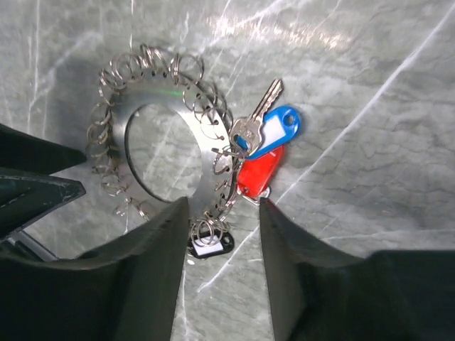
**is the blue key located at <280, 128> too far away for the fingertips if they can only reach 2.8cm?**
yes

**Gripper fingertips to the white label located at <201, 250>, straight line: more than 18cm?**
no

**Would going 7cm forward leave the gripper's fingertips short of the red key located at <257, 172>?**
no

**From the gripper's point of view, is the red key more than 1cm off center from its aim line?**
yes

